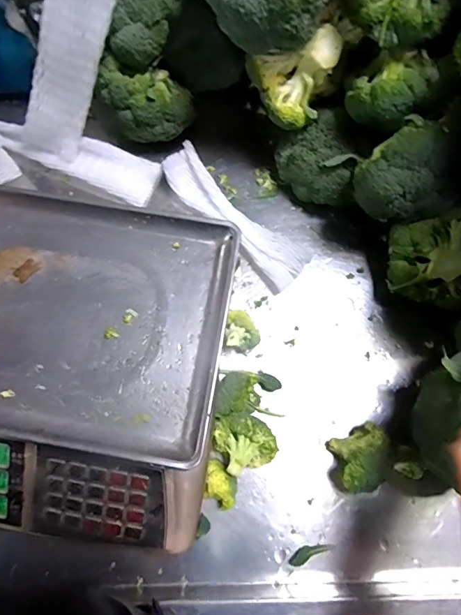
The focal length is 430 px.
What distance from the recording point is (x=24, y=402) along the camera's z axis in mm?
397

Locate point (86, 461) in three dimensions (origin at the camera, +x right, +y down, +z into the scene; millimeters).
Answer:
(-141, 150, 416)

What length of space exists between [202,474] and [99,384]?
14.9 cm

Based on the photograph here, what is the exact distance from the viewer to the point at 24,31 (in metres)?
0.510

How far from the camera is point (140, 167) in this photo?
1.907 ft

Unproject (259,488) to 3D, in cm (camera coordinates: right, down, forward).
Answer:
(3.2, 20.4, 48.7)

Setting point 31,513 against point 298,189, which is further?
point 298,189

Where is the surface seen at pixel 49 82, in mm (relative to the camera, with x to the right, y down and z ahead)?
(-216, -267, 502)

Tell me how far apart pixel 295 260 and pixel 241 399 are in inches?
7.62

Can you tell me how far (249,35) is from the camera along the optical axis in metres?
0.417

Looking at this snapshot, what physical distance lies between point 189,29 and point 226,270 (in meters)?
0.336

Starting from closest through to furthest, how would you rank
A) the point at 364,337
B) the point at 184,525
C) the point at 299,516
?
the point at 184,525, the point at 299,516, the point at 364,337

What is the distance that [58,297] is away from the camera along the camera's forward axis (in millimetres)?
431

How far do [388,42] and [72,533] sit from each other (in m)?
0.576

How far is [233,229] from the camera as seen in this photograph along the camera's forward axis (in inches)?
17.37

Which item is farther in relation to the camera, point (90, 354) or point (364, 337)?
point (364, 337)

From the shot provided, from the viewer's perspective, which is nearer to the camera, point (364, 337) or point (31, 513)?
point (31, 513)

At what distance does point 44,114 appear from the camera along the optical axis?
0.527m

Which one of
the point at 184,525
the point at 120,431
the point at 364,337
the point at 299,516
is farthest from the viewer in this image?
the point at 364,337

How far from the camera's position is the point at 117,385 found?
1.337 ft

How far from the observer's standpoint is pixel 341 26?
482 mm

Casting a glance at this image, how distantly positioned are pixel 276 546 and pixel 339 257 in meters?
0.353

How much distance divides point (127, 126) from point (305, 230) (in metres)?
0.272
